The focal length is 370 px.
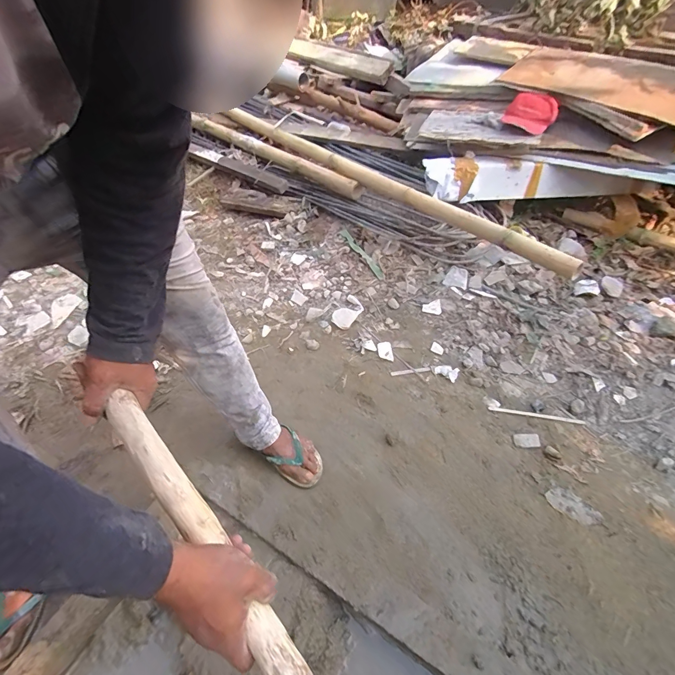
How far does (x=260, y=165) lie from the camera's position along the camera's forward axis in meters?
1.77

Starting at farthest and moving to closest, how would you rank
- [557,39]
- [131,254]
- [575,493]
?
1. [557,39]
2. [575,493]
3. [131,254]

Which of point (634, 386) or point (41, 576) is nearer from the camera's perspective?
point (41, 576)

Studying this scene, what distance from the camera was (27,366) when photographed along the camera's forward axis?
3.835ft

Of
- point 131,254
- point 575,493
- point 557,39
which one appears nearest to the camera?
point 131,254

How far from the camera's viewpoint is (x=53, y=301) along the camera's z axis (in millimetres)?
1355

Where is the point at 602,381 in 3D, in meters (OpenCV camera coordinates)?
(0.797, 0.131, 1.098)

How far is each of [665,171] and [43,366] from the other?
2209 millimetres

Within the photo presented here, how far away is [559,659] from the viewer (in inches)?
27.74

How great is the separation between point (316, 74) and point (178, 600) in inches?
100.15

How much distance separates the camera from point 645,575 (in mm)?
802

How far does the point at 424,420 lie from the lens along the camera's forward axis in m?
1.05

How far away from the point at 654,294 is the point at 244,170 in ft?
5.84

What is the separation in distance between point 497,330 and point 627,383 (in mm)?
396

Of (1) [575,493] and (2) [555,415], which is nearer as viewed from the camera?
(1) [575,493]

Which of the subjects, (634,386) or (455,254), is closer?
(634,386)

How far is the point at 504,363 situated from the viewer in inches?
45.13

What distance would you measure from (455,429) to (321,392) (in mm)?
397

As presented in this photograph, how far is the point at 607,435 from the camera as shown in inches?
39.96

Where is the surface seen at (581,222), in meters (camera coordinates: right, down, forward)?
(1.015, -0.479, 1.523)

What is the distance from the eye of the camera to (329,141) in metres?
1.85

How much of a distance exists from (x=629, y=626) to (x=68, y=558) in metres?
1.02

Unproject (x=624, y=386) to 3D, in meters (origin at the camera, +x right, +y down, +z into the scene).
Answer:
(0.858, 0.147, 1.095)
